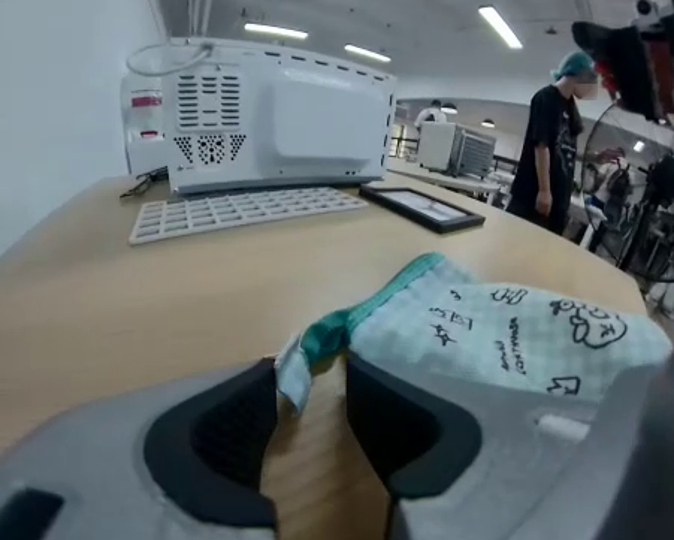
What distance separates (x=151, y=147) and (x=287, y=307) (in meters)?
1.618

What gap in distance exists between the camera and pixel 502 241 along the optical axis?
345 mm

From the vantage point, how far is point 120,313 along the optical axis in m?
0.127

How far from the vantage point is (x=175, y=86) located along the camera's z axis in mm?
214

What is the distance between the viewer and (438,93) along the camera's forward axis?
417.6 cm

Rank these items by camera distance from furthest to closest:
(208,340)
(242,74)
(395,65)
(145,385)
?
1. (395,65)
2. (242,74)
3. (208,340)
4. (145,385)

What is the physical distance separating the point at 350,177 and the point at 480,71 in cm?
574.6

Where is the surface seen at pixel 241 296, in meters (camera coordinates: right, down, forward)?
(-0.075, 0.022, 0.168)

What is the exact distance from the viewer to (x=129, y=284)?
0.499ft

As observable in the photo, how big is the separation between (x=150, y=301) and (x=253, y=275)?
0.089 meters

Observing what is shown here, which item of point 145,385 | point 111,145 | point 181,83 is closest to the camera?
point 145,385

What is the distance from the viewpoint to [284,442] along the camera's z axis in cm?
9.1

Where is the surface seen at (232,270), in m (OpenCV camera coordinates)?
(-0.097, 0.001, 0.195)

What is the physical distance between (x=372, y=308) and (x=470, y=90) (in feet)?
19.922

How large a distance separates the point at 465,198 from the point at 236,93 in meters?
0.627

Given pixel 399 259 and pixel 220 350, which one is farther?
pixel 399 259

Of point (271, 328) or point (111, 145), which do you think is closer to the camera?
point (271, 328)

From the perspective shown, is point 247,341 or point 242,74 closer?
point 247,341

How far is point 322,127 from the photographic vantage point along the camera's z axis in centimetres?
36.1

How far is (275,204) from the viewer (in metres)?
0.344

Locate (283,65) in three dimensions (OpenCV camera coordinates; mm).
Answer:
(-81, -335, 278)

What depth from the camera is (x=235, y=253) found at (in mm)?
218

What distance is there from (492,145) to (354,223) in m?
1.423
